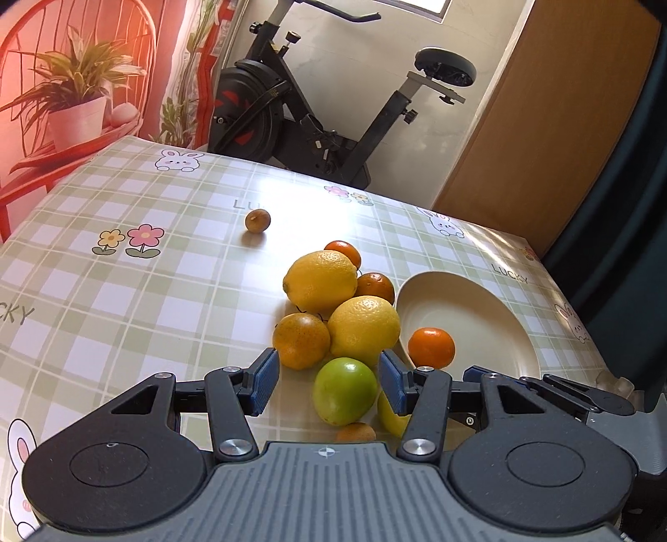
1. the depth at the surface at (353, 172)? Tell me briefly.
Approximately 108cm.
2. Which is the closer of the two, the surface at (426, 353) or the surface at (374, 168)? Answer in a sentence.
The surface at (426, 353) is the nearer one.
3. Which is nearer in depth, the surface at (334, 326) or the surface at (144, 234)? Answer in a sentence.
It looks like the surface at (334, 326) is nearer.
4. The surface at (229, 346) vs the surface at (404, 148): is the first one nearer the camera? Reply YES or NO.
YES.
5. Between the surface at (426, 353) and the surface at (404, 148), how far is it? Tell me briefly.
About 125cm, straight-line.
